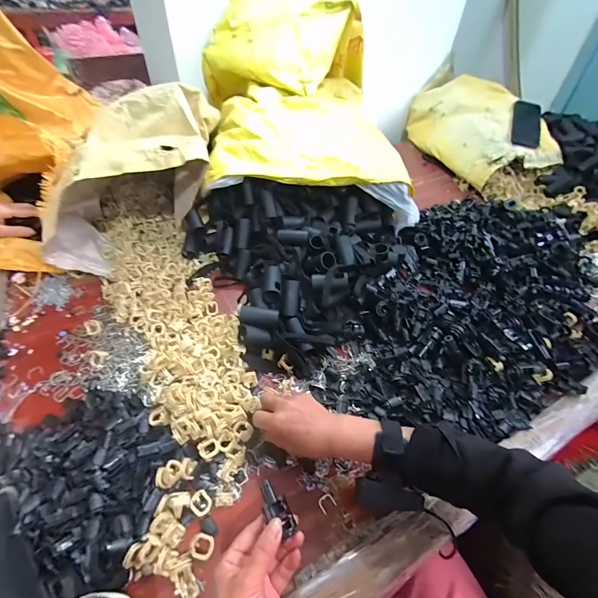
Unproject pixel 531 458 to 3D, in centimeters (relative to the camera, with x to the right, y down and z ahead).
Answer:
(23.4, 16.0, 32.5)

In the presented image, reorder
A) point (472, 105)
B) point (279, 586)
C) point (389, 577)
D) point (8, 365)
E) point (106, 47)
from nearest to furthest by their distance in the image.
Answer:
point (279, 586), point (389, 577), point (8, 365), point (472, 105), point (106, 47)

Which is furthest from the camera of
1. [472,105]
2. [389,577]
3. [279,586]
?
[472,105]

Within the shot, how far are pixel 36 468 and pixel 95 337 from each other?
209mm

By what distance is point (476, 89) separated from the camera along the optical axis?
3.448ft

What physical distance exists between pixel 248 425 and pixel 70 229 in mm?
516

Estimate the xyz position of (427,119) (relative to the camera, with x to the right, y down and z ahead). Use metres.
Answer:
(0.450, -0.633, 1.092)

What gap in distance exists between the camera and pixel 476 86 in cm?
106.5

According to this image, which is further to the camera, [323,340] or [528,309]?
[528,309]

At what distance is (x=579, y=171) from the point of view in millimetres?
839

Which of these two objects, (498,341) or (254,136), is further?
(254,136)

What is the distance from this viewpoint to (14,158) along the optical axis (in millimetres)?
591

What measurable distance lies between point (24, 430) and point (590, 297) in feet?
3.282

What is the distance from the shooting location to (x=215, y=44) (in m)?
0.726

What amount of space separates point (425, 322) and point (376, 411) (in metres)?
0.175

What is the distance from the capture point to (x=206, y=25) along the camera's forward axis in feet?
2.668

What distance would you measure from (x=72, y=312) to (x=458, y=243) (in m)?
0.778

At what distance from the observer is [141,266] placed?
0.606m

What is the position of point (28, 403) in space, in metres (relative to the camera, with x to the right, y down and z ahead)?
(-0.395, 0.152, 0.450)

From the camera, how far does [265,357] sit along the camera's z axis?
1.699ft

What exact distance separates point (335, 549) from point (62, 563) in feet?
0.933

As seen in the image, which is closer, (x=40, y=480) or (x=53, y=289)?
(x=40, y=480)

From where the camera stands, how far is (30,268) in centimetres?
57.9
